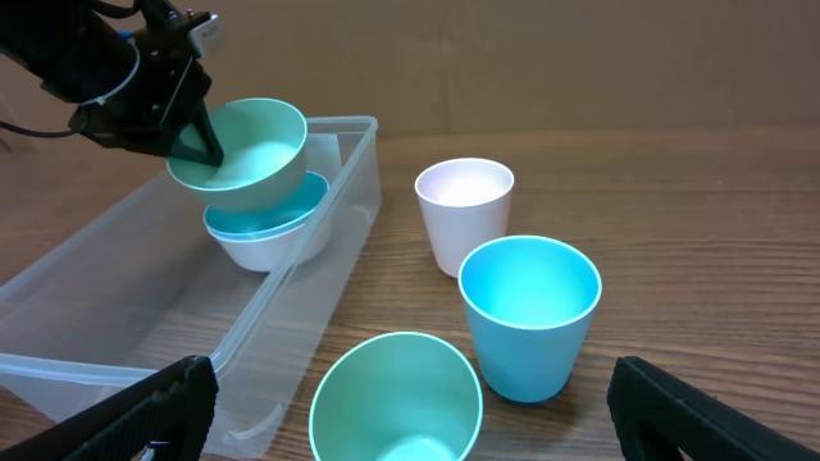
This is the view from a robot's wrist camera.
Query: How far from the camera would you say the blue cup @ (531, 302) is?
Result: ~0.274 m.
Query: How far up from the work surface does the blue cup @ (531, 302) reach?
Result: ~0.083 m.
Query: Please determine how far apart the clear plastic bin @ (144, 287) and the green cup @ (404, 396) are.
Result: ~0.264 m.
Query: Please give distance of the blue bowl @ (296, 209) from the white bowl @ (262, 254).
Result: ~0.061 m.
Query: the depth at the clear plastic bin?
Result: ~0.356 m.
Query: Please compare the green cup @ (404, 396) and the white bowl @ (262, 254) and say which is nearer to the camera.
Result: The green cup.
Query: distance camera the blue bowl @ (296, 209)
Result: ~0.406 m.
